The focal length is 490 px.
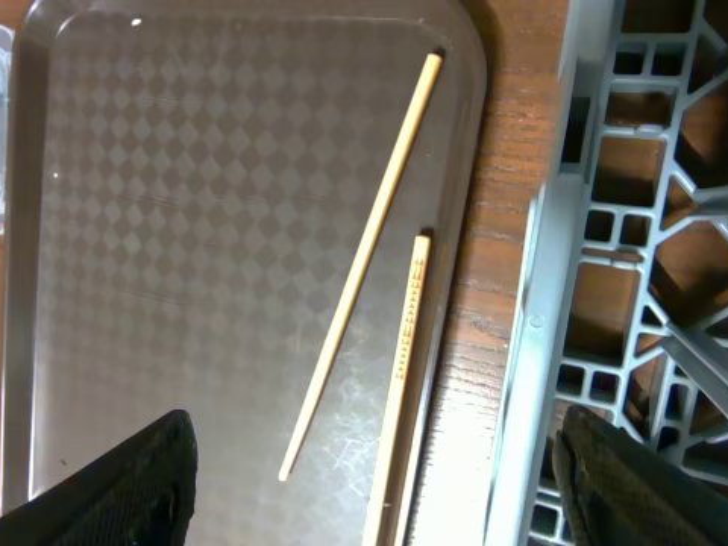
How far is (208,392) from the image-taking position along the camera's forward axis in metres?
0.30

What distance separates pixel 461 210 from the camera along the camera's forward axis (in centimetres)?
23.2

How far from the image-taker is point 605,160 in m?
0.21

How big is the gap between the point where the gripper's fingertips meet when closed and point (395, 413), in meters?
0.16

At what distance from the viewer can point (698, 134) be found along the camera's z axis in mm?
193

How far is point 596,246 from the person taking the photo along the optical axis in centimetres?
20.1

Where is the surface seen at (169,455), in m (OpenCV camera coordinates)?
(-0.034, 0.032, 0.085)

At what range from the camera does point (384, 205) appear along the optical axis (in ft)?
0.81

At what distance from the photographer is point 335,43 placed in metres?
0.25

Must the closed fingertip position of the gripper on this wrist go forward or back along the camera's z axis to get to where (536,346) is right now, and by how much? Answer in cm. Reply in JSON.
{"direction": "forward", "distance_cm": 3.9}

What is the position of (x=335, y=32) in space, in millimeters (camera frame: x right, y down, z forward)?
(-14, -122, 249)

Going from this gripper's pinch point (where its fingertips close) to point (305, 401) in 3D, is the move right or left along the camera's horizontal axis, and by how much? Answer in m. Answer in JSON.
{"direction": "left", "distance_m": 0.033}

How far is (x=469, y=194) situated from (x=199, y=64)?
17.2 centimetres

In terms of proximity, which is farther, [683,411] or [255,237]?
[255,237]

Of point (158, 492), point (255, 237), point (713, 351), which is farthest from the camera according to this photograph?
point (255, 237)

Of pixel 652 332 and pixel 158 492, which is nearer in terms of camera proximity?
pixel 158 492

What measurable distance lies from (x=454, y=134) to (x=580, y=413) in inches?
6.66

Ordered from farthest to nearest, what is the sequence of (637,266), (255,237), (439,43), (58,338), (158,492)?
(58,338) > (255,237) > (439,43) > (637,266) > (158,492)

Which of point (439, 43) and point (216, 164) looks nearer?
point (439, 43)

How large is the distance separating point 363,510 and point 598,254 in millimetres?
182

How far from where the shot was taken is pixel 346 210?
0.26 metres

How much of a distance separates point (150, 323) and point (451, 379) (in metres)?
0.19

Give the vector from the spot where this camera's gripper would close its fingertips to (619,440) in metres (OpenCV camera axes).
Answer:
(0.040, -0.008, -0.018)

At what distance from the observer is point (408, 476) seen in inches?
9.99

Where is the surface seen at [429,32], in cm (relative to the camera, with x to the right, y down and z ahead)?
(3.1, -11.4, 23.1)

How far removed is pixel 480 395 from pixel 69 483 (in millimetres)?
201

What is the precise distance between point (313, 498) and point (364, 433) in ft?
0.18
